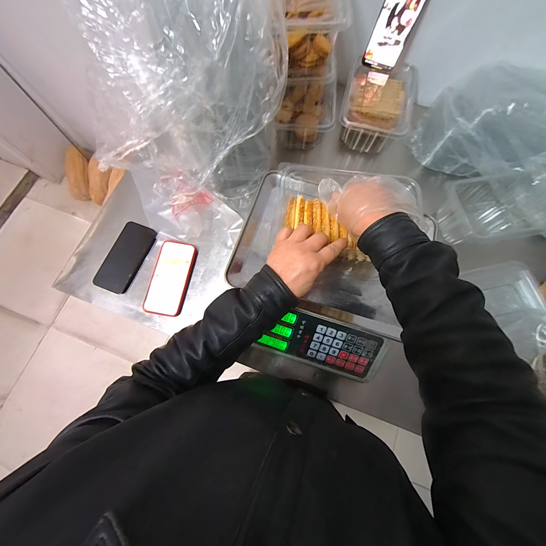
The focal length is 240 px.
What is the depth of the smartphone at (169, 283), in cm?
52.8
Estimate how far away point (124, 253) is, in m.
0.54
